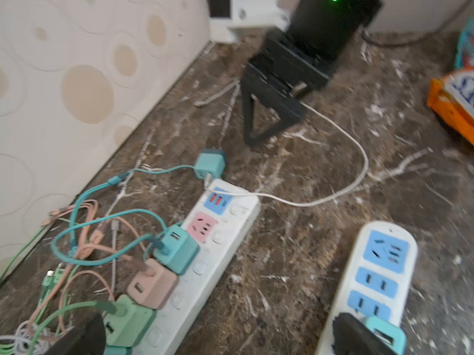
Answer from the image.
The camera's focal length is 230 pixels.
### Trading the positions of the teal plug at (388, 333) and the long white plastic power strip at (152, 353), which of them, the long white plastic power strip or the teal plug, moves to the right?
The long white plastic power strip

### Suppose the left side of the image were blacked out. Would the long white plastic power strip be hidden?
Yes

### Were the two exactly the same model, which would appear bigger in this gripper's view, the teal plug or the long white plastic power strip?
The teal plug

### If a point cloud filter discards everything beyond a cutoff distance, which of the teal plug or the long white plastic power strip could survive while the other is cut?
The teal plug

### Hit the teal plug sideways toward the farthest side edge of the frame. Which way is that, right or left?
Left

